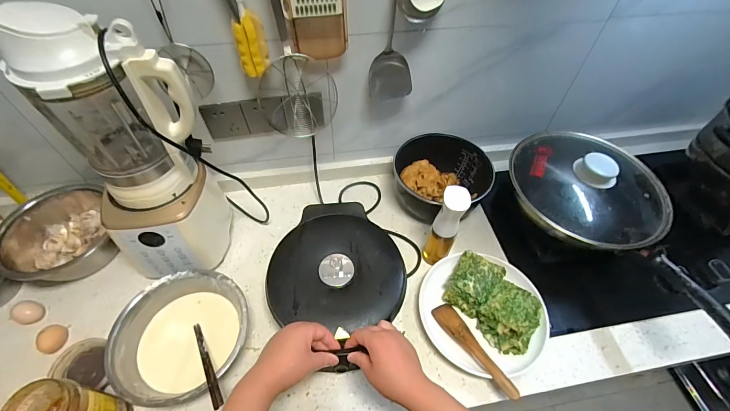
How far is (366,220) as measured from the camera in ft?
2.365

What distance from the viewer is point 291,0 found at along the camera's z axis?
0.548m

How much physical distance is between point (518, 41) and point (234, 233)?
29.97 inches

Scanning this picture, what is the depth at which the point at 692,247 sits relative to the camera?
87.2 centimetres

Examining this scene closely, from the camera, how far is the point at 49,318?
2.226ft

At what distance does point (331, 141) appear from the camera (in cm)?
83.5

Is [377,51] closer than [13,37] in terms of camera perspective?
No

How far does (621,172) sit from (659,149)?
0.352 meters

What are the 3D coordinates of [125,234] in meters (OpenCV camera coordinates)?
(-0.435, 0.052, 0.606)

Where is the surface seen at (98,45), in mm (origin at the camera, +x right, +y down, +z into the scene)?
(-351, -210, 439)

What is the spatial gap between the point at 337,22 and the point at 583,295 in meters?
0.750

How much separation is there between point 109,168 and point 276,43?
36.0cm

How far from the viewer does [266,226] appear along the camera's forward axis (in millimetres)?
819

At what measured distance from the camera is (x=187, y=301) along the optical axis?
66.8 centimetres

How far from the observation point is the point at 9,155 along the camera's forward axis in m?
0.717

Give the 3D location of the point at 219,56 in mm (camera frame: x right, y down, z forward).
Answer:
(-282, -288, 648)

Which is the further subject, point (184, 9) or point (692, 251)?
point (692, 251)

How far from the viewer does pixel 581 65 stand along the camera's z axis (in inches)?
30.04

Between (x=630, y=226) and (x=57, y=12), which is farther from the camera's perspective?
(x=630, y=226)

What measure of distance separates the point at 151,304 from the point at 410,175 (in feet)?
2.061

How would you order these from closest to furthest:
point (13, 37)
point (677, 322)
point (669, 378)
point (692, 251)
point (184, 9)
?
point (13, 37)
point (184, 9)
point (677, 322)
point (692, 251)
point (669, 378)

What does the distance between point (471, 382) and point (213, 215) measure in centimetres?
60.8

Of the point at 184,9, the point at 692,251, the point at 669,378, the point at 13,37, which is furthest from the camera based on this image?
the point at 669,378
